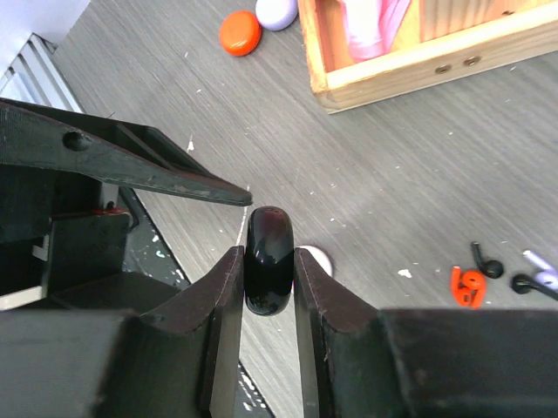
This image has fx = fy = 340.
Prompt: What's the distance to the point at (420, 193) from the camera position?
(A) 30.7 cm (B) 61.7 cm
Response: (A)

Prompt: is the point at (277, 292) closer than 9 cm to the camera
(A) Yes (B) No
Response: (B)

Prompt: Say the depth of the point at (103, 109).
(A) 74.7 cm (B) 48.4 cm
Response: (B)

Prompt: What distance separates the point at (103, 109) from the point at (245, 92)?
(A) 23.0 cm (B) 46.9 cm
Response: (A)

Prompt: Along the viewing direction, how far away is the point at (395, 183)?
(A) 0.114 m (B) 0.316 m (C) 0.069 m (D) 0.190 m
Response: (B)

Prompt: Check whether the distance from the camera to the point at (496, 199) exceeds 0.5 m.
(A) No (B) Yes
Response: (A)

